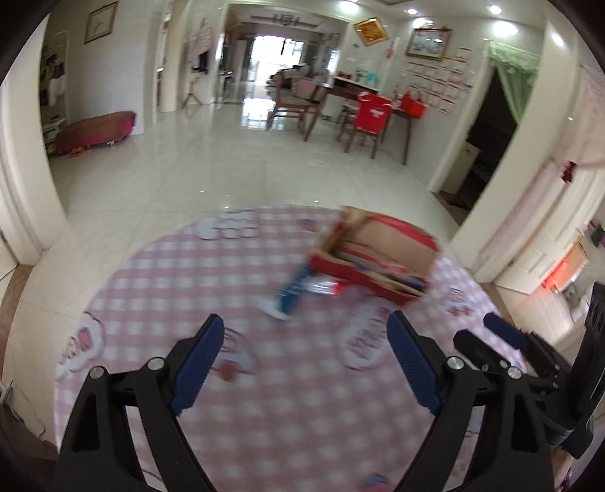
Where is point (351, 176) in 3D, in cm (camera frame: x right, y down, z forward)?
(45.6, -73.3, 209.5)

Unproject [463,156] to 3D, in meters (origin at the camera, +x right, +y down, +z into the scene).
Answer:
(1.907, -1.159, 2.124)

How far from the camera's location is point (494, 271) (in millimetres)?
1366

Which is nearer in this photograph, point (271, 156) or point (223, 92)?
point (271, 156)

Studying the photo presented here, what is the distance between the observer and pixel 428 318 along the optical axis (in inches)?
9.48

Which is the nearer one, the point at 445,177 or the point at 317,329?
the point at 317,329

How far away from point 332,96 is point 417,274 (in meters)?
4.122

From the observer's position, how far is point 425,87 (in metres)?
2.160

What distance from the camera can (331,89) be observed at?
216.4cm

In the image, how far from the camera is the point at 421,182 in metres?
2.507

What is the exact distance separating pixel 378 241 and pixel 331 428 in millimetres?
192

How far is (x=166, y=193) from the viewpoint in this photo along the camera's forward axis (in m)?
1.354

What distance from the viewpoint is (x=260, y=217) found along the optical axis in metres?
0.295

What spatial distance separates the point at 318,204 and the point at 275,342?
1.496 m

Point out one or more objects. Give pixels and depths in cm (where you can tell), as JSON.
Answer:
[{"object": "red cardboard box", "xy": [379, 253]}, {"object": "low bed", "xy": [98, 128]}, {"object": "pink checked cloth", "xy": [264, 397], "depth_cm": 15.2}, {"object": "glossy tiled floor", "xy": [226, 159], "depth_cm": 183.3}]

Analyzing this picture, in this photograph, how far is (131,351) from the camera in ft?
0.467

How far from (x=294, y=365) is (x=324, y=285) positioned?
0.292ft

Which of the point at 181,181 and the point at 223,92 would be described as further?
the point at 223,92
